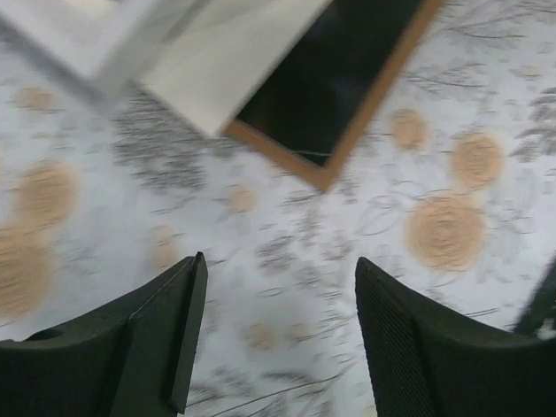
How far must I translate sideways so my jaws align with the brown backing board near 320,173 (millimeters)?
Estimate: 19 mm to the right.
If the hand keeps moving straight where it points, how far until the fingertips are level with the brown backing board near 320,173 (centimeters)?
Something like 5.6 cm.
